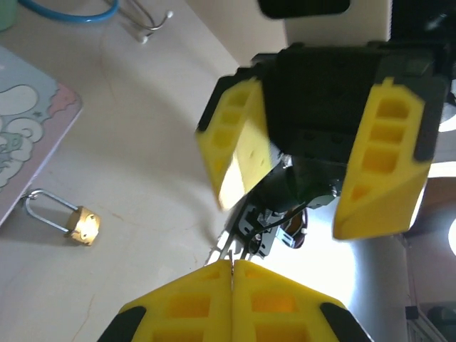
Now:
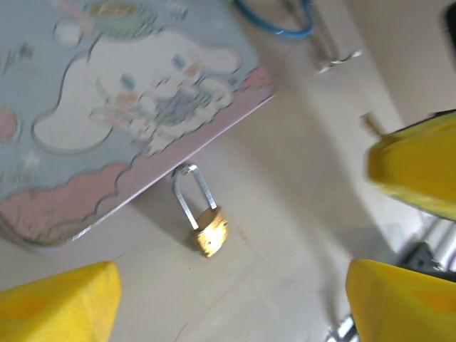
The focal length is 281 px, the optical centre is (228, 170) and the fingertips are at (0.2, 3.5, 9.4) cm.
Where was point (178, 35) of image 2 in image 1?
out of view
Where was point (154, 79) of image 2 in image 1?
out of view
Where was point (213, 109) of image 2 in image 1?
[28, 146]
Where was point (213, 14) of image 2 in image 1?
out of view
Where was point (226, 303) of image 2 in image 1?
[120, 268]
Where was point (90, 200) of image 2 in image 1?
out of view
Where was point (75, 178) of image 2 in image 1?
out of view
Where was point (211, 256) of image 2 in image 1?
[92, 242]
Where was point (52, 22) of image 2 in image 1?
out of view
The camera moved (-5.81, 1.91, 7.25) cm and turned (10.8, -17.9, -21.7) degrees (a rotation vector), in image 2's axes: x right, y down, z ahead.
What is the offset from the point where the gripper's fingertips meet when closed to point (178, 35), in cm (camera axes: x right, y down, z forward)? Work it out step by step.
Match in image 1: out of view, so can't triangulate
Estimated depth ≈ 16.2 cm
Right of the camera = (x − centre x) × depth ÷ focal length = (178 − 228) × 16.2 ÷ 281 = -2.9 cm
Down from the camera = (y − centre y) × depth ÷ focal length = (35 − 170) × 16.2 ÷ 281 = -7.8 cm
Offset = (right, down, depth) − fingertips = (-2.9, -7.8, 16.2) − (0.2, 3.5, 9.4) = (-3.1, -11.3, 6.8) cm
Is that point where the fingertips would close? no
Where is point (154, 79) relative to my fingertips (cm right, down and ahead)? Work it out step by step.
Match in image 1: out of view, so can't triangulate
Estimated depth ≈ 14.4 cm
Right of the camera = (x − centre x) × depth ÷ focal length = (154 − 228) × 14.4 ÷ 281 = -3.8 cm
Down from the camera = (y − centre y) × depth ÷ focal length = (79 − 170) × 14.4 ÷ 281 = -4.7 cm
Offset = (right, down, depth) − fingertips = (-3.8, -4.7, 14.4) − (0.2, 3.5, 9.4) = (-4.0, -8.2, 5.0) cm
Is that point where the fingertips would close? no
